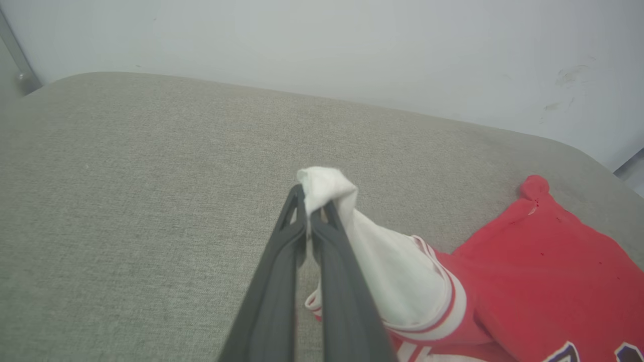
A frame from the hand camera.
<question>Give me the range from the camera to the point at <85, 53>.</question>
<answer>about 560mm</answer>
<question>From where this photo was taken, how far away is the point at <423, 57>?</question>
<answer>about 599mm</answer>
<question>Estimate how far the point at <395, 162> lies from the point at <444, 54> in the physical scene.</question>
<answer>about 437mm</answer>
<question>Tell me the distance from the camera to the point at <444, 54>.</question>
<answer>about 596mm</answer>
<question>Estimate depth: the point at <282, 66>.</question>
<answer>about 600mm</answer>
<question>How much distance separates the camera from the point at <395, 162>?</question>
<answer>about 329mm</answer>
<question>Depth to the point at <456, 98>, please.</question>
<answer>about 674mm</answer>
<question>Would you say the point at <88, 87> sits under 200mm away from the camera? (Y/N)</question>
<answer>N</answer>
